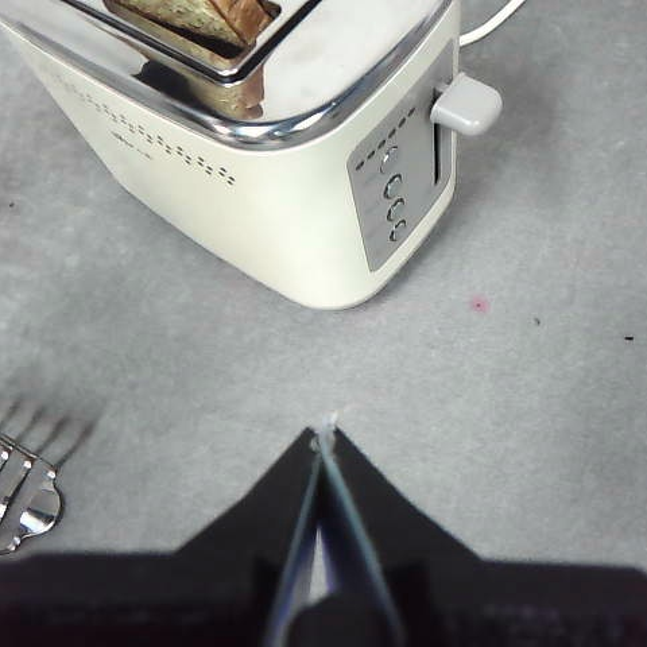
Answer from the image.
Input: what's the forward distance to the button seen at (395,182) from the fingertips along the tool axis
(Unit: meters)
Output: about 0.207 m
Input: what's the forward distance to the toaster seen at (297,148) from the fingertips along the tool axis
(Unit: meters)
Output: about 0.149 m
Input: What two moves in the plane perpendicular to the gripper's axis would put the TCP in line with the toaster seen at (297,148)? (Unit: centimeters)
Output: left by 1.5 cm, up by 4.8 cm
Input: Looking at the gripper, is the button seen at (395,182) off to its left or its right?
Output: right
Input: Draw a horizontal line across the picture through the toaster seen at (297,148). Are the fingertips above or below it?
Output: below
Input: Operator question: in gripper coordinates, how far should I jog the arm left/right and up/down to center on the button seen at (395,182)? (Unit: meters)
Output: right by 0.033 m, up by 0.025 m
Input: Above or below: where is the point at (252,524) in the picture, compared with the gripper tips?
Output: below
